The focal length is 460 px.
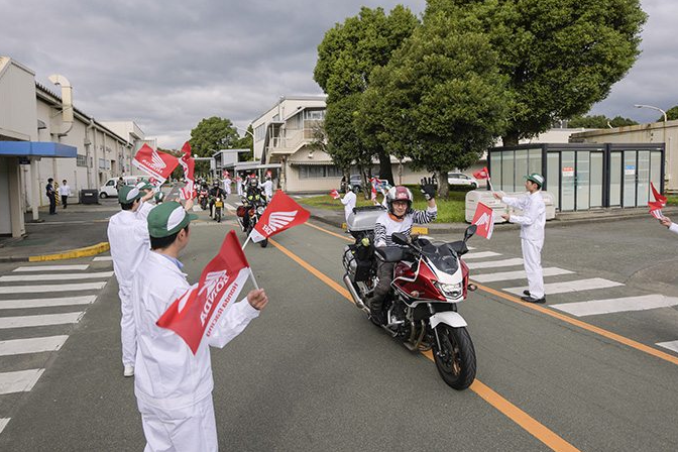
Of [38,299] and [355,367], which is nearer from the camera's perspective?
[355,367]

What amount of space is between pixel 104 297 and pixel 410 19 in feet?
82.7

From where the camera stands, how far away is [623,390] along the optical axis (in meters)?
4.16

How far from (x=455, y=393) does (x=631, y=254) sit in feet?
29.2

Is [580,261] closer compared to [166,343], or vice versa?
[166,343]

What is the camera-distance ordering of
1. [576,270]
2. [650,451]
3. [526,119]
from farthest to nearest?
[526,119] > [576,270] > [650,451]

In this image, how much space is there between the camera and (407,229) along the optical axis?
18.3 feet

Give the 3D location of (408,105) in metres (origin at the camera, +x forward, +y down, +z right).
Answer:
(20.97, -5.55, 3.18)

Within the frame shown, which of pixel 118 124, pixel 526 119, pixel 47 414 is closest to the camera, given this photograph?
pixel 47 414

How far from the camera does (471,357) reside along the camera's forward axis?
4016 millimetres

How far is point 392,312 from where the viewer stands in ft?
16.7

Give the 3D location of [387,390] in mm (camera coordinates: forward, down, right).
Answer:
(4209, 1523, 452)

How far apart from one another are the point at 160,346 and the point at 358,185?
39.9m

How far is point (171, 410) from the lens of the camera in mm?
2254

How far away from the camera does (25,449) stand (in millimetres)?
3427

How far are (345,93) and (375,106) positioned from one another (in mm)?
7854

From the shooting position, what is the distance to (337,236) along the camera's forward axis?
590 inches

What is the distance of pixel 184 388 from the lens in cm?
228

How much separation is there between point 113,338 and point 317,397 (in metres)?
3.24

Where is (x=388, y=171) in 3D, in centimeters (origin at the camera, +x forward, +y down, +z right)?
(2975, -359, 326)

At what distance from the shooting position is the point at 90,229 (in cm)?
1696

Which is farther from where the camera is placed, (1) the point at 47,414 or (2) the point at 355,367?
(2) the point at 355,367

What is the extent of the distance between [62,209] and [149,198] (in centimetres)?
2672
